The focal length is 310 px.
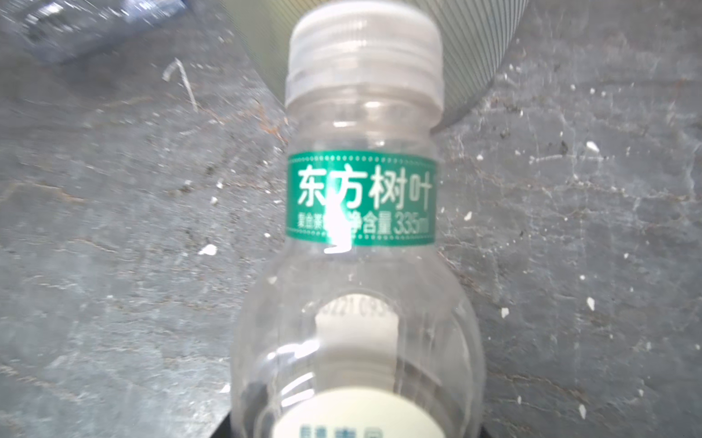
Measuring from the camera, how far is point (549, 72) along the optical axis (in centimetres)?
24.3

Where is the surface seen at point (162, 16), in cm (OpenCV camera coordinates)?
(-19.3, -19.4, 31.6)

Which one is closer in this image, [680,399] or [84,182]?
[680,399]

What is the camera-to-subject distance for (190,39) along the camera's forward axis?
0.312 m

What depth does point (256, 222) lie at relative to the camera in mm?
231

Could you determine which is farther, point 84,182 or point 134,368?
point 84,182

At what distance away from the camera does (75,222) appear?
9.98 inches

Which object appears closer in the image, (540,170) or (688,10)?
(540,170)

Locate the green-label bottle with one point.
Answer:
(360, 281)

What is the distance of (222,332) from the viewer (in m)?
0.206

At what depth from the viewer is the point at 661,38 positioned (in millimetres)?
241

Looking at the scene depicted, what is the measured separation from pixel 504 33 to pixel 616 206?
129 millimetres

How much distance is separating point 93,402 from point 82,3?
32.1 cm

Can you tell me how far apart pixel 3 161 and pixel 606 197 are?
50.8cm

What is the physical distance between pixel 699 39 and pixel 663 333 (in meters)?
0.219

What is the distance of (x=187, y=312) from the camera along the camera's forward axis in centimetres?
21.4

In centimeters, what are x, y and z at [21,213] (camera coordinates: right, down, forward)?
(-28.6, -0.5, 26.5)

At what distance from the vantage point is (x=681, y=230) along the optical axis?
19.1cm
